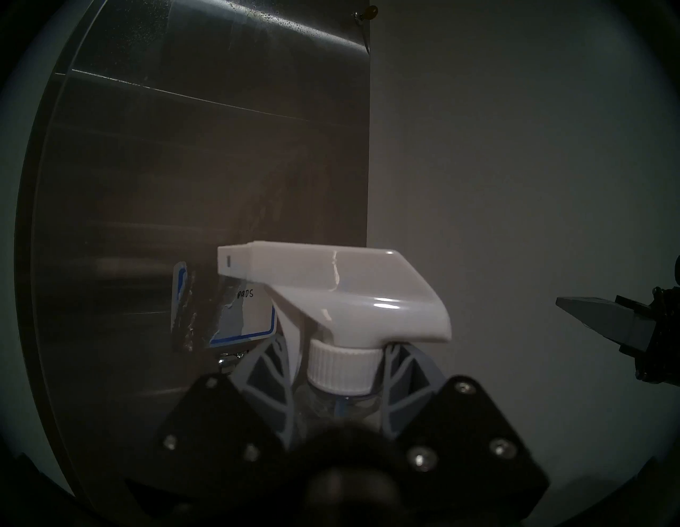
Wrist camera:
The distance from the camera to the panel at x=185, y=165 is 15 centimeters.
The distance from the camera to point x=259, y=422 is 6 centimeters.
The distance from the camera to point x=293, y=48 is 21 centimeters.
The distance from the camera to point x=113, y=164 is 12 centimeters.
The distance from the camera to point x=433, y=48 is 52 centimeters.
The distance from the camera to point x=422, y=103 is 54 centimeters.
